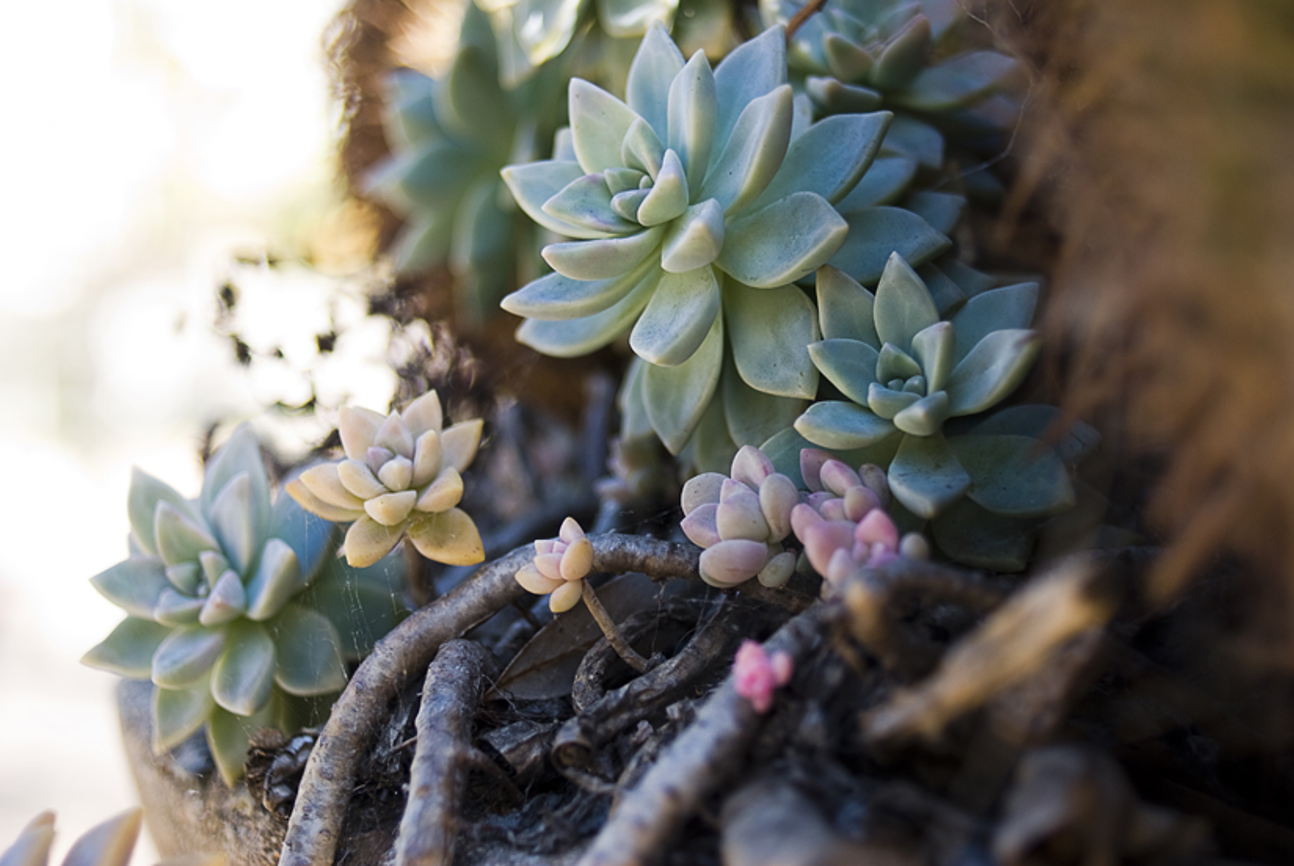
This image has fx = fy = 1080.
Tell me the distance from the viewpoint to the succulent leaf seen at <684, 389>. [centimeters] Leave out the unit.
28
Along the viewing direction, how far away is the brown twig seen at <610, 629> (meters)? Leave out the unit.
0.25
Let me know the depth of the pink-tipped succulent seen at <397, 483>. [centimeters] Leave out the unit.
26
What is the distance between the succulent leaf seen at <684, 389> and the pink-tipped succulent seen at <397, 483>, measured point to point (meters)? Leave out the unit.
0.08
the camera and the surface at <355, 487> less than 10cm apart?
no
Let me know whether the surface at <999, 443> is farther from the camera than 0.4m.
no
